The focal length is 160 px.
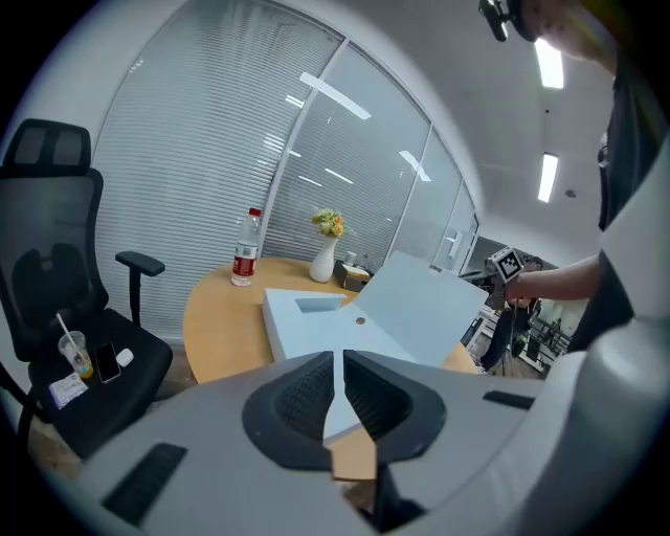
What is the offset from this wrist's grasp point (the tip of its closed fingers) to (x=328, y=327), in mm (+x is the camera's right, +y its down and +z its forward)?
(-32, 96, 282)

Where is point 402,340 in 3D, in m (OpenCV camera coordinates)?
(0.167, 0.185, 0.371)

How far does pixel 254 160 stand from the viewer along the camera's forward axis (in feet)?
2.201

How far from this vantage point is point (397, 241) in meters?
1.461

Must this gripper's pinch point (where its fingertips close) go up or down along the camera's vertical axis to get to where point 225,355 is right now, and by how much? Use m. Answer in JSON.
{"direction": "down", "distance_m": 0.089}

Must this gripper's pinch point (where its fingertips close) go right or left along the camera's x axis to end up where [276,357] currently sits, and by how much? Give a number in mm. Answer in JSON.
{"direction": "left", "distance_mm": 108}

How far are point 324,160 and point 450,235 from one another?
7.180 ft

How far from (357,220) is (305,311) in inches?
35.65

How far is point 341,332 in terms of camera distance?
0.390 m

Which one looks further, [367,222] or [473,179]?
[473,179]

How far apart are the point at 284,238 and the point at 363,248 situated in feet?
2.126

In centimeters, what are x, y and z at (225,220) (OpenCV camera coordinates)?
(-59.1, -26.0, 71.0)

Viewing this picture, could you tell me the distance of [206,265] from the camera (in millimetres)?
728

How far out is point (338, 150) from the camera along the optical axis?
0.866 m

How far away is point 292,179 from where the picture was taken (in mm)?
816

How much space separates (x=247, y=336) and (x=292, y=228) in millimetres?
772

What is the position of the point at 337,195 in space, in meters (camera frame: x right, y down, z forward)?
(0.000, -0.494, 0.989)

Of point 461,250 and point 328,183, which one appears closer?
point 328,183

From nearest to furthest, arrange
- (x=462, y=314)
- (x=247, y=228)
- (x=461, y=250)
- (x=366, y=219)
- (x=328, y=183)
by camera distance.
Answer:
(x=462, y=314)
(x=247, y=228)
(x=328, y=183)
(x=366, y=219)
(x=461, y=250)

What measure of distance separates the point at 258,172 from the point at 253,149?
0.126 m

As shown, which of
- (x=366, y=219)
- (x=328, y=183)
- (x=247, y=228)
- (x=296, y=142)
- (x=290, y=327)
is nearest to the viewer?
(x=290, y=327)

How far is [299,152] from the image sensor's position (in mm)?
770

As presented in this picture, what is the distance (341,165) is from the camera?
3.018ft

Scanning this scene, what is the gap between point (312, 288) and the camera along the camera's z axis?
2.035 feet

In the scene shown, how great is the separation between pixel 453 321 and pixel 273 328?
0.395 meters

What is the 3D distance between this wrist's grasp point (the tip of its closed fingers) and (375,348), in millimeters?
300

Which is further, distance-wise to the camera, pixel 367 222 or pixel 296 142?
pixel 367 222
